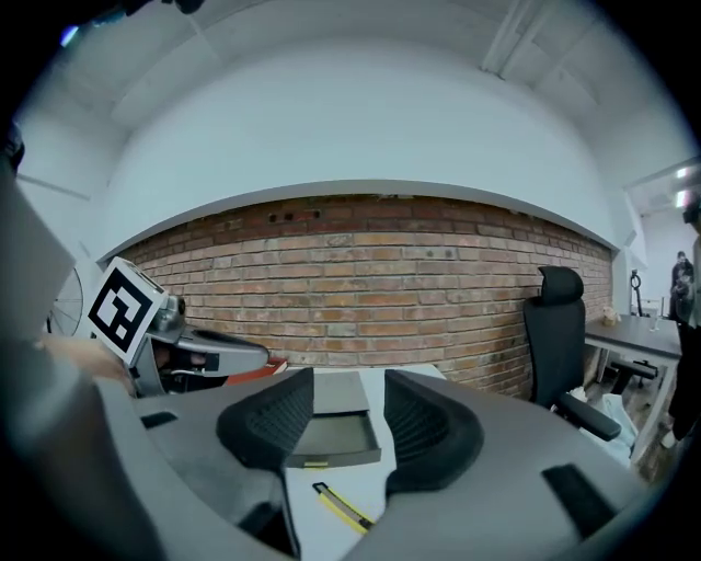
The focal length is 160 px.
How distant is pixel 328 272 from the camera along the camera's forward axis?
0.619 m

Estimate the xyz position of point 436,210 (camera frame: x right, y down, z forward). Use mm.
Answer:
(348, -312, 605)

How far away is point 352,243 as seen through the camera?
0.617 m

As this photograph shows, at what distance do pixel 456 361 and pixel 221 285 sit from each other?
1.071 m

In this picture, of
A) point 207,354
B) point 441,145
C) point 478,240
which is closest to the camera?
point 207,354

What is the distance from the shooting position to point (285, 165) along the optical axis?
487 millimetres

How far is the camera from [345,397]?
0.368 meters

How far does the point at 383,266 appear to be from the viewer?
24.14 inches

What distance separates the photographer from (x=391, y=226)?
0.612m

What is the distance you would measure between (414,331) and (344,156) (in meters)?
0.687

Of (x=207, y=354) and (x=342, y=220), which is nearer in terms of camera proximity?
(x=207, y=354)

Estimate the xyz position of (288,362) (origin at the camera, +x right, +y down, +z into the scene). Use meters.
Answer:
(-0.257, 0.308, 0.621)

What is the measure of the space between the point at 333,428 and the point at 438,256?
0.654 m

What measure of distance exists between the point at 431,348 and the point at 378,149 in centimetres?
77.2

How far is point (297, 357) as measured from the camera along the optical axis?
24.41 inches

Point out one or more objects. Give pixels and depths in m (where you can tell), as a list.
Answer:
- grey box (340, 408): 0.328 m
- yellow utility knife (342, 508)

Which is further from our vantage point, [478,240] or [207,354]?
[478,240]

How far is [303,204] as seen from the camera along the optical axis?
62.1cm
